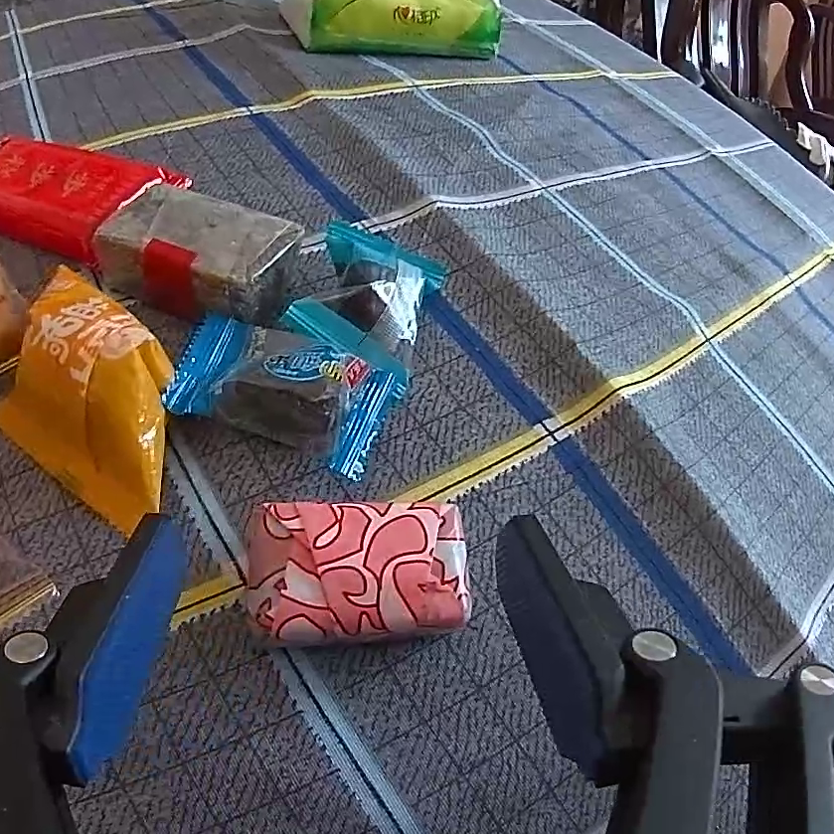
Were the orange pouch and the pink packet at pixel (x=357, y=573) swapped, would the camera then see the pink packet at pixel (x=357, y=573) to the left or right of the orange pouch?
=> left
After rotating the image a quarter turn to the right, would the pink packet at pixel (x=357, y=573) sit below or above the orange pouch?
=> below
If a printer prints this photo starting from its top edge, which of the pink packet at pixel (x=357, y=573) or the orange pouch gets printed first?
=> the orange pouch
